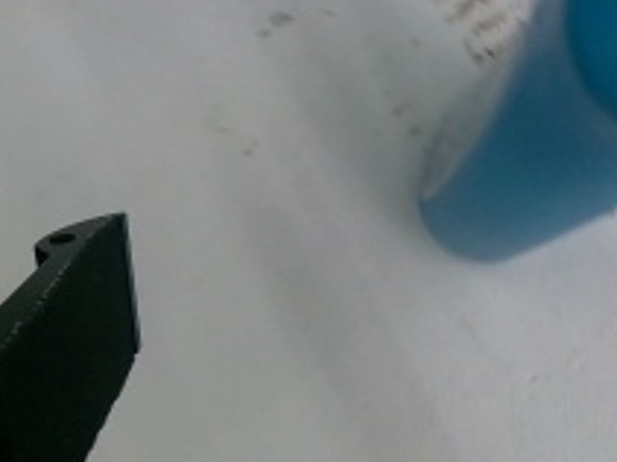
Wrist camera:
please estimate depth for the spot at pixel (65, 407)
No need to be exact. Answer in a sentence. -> The spot at pixel (65, 407) sits about 8 centimetres away.
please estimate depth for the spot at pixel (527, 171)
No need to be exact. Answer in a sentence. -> The spot at pixel (527, 171) sits about 15 centimetres away.
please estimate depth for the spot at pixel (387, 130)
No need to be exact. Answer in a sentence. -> The spot at pixel (387, 130) sits about 26 centimetres away.
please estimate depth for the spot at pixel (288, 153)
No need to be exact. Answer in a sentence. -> The spot at pixel (288, 153) sits about 26 centimetres away.
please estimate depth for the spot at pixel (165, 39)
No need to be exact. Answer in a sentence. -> The spot at pixel (165, 39) sits about 27 centimetres away.
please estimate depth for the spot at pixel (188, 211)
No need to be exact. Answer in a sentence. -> The spot at pixel (188, 211) sits about 26 centimetres away.
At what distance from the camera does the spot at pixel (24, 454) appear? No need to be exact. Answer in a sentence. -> Its depth is about 7 centimetres.
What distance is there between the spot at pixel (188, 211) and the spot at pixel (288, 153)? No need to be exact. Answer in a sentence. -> My estimate is 5 centimetres.
